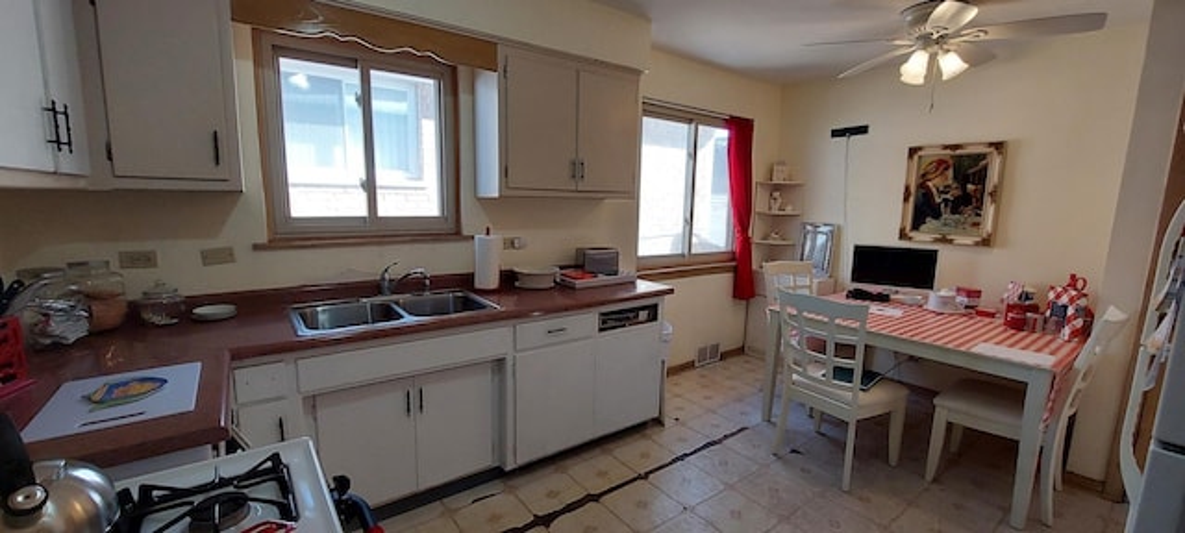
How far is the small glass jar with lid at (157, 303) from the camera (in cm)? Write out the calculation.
Edge pixels: (135, 303), (185, 303)
Actual size ≈ 18.6 cm
Size in the image = 185 - 135 = 50 px
Focal length ≈ 490 px
Distance from the camera = focal length * actual size / size in the image = 490 * 18.6 / 50 = 182.3 cm
